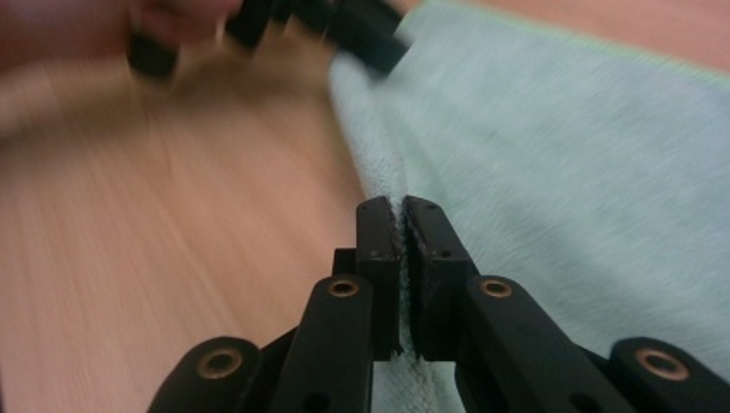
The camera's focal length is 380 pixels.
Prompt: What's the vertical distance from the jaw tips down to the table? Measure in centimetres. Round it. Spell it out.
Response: Four centimetres

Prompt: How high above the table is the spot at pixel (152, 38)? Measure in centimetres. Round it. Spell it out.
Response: Four centimetres

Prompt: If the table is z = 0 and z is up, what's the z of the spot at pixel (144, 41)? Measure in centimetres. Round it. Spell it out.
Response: Four centimetres

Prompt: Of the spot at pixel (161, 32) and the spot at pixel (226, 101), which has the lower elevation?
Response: The spot at pixel (226, 101)

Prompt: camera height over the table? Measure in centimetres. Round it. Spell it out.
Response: Fourteen centimetres

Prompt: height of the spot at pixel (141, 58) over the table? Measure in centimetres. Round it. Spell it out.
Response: Three centimetres

